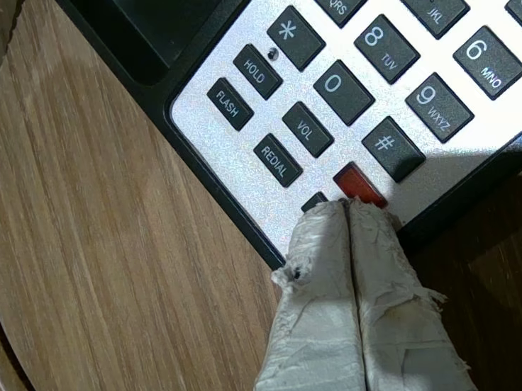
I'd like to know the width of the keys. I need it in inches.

Approximately 0.4 in.

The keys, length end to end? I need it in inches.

Approximately 0.6 in.

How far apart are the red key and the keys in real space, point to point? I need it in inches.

Approximately 1.4 in.

